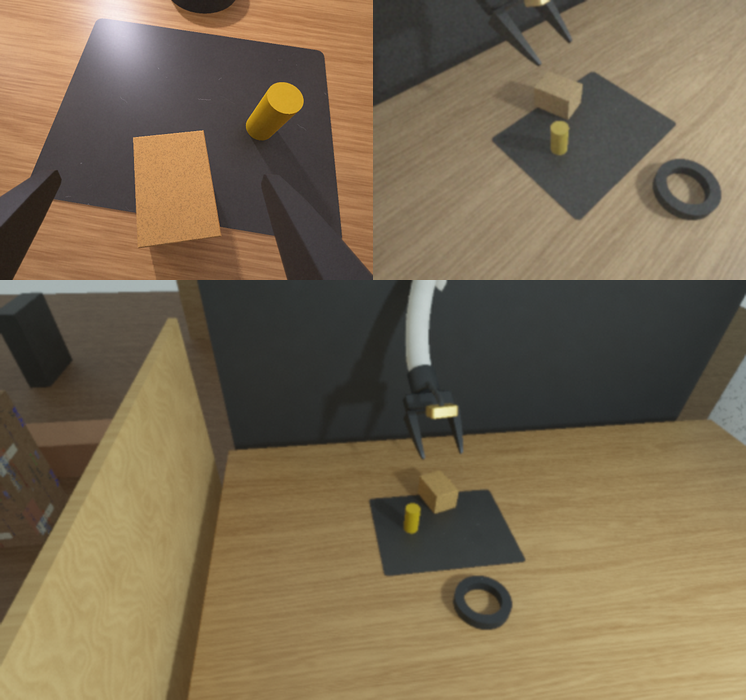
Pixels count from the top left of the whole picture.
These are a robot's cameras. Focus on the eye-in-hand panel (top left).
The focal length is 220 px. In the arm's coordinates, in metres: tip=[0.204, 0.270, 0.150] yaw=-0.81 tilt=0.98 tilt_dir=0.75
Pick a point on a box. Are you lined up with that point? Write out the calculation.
Box: at (174, 190)
Spot straight below the gripper: (167, 196)
Gap right in the image ~ 0.005 m
Gap up in the image ~ 0.005 m
Image right, in the arm's axes = (cos(yaw), sin(yaw)) = (cos(-0.81), sin(-0.81)) = (0.689, -0.724)
Image up, in the arm's axes = (-sin(yaw), cos(yaw)) = (0.724, 0.689)
Move = gap right * image right + gap up * image up = 0.005 * (0.689, -0.724) + 0.005 * (0.724, 0.689) = (0.007, 0.000) m
Goal = tip + move = (0.204, 0.270) + (0.007, 0.000) = (0.211, 0.270) m
Distance to move = sqrt(0.007**2 + 0.000**2) = 0.007 m
Lined up (within 0.02 m)? 0.007 < 0.02, so yes
